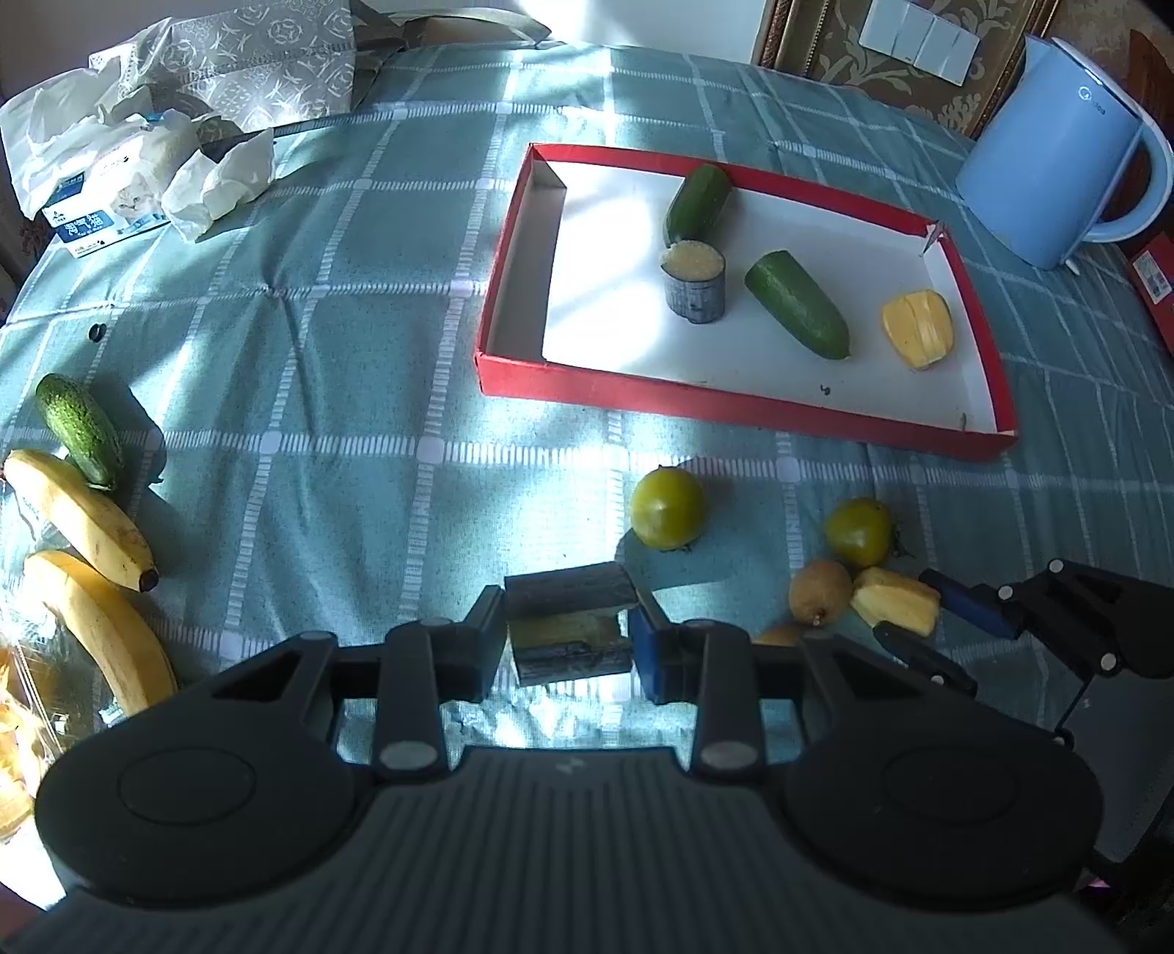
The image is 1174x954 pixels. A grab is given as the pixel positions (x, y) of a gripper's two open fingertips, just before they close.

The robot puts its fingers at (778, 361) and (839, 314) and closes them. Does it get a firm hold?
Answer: Yes

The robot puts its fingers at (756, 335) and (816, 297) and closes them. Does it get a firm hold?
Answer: Yes

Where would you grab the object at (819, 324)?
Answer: [[731, 287], [854, 361]]

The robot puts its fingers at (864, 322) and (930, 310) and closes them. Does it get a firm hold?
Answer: Yes

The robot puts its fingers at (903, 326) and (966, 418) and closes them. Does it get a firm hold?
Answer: No

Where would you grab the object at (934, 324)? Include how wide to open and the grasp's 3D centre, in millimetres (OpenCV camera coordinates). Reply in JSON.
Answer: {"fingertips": [[882, 291], [947, 379]], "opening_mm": 73, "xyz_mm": [223, -85, 294]}

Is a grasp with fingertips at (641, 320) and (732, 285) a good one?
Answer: Yes

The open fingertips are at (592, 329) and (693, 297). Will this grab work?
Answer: No

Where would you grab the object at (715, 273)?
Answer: [[635, 279], [740, 317]]

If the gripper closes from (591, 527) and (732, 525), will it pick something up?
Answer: Yes

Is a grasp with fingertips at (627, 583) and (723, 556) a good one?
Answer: No

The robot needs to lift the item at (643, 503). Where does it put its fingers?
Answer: [[613, 484], [714, 552]]

